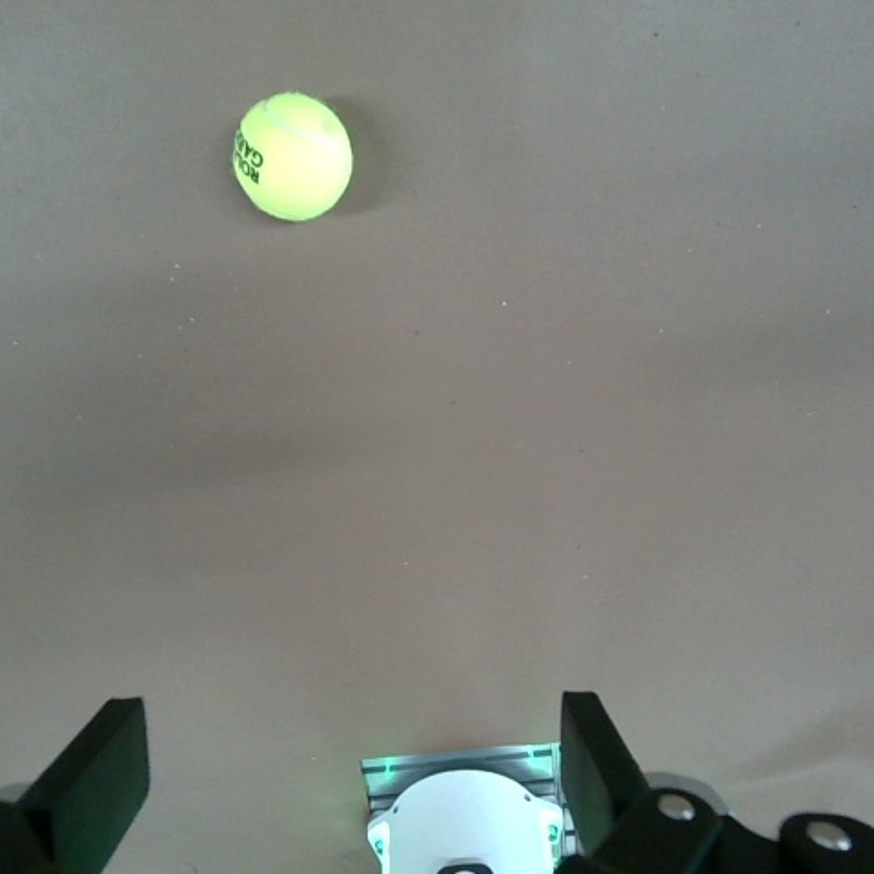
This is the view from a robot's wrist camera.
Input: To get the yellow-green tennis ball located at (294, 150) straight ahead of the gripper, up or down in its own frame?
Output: up
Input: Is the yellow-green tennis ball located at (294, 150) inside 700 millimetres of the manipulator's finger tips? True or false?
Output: true
